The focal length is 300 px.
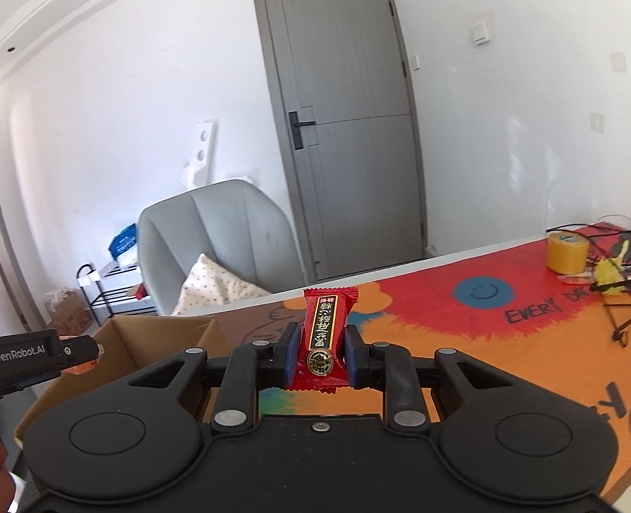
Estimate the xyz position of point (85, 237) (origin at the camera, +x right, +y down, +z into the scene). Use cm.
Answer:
(-171.9, -14.3, 180.2)

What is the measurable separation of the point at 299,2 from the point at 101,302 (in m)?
2.532

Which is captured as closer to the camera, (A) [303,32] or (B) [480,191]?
(B) [480,191]

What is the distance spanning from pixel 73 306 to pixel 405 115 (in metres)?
2.807

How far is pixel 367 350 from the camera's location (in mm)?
99

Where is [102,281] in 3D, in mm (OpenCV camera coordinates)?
(-1609, 191, 1899)

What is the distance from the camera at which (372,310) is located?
41.9 cm

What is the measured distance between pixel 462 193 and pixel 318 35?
4.090 feet

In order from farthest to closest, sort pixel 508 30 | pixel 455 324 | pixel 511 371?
pixel 508 30 > pixel 455 324 > pixel 511 371

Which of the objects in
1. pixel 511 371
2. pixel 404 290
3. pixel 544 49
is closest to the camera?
pixel 511 371

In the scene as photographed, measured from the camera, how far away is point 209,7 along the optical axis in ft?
4.391

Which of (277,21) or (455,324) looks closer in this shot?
(455,324)

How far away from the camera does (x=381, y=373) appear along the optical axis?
0.089 metres

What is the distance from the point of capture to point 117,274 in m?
1.747

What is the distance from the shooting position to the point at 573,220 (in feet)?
2.268

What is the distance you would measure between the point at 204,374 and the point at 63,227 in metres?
2.540

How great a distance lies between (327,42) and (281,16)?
13.10 inches

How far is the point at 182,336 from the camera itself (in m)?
0.288

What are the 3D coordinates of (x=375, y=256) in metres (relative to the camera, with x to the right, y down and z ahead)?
(0.409, 0.000, 2.056)

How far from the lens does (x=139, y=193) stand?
1.740 m

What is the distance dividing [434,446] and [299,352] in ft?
0.243

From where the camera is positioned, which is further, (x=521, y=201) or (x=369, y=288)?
(x=521, y=201)

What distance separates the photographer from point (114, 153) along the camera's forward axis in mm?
1620
